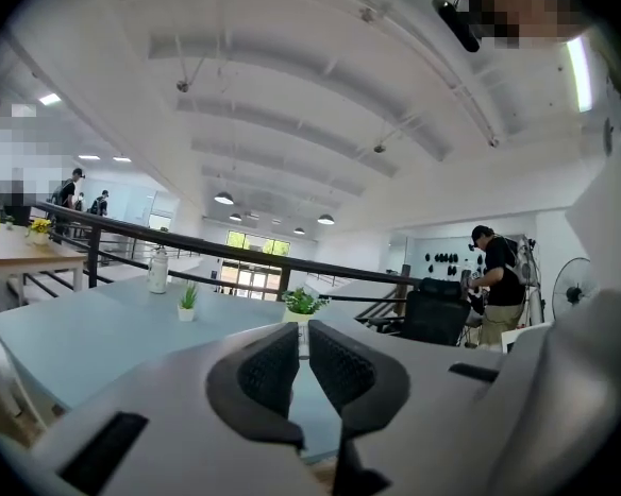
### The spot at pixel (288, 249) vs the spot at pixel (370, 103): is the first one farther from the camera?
yes

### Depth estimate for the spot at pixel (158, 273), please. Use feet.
1.7

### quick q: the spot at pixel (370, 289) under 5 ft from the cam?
no

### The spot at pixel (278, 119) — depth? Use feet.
9.1

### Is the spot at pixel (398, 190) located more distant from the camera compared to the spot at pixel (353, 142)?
yes

